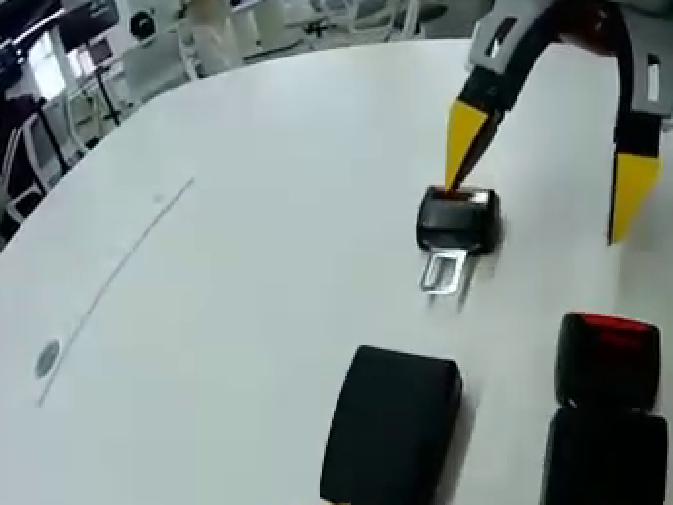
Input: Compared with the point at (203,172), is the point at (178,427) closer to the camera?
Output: yep
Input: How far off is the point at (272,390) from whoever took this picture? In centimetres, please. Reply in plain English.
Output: 22.3 cm, roughly.
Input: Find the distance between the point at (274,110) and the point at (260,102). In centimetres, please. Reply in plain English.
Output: Roughly 6.2 cm.
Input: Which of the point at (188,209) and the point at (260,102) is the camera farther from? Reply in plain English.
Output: The point at (260,102) is further away.
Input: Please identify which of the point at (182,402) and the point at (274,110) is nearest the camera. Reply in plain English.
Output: The point at (182,402) is closer.
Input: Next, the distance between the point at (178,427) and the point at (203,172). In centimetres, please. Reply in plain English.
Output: Approximately 30.4 cm.
